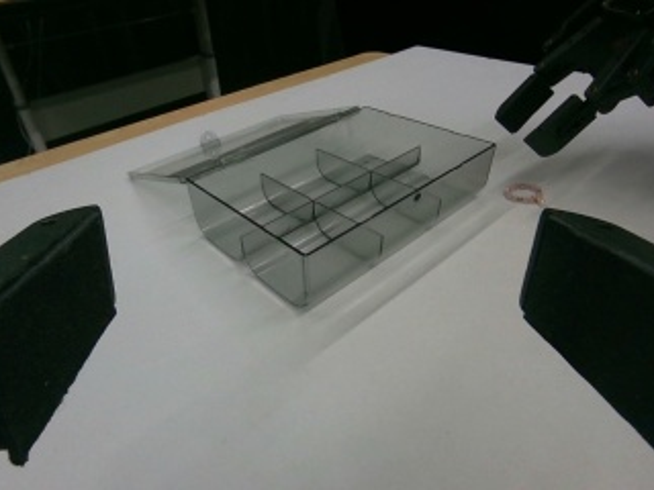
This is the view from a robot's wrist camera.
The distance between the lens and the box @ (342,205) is 34 centimetres.
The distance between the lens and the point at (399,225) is 28 centimetres.
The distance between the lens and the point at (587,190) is 36 centimetres.
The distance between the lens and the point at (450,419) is 20 centimetres.
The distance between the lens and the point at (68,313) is 7 centimetres.
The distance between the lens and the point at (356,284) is 27 centimetres.
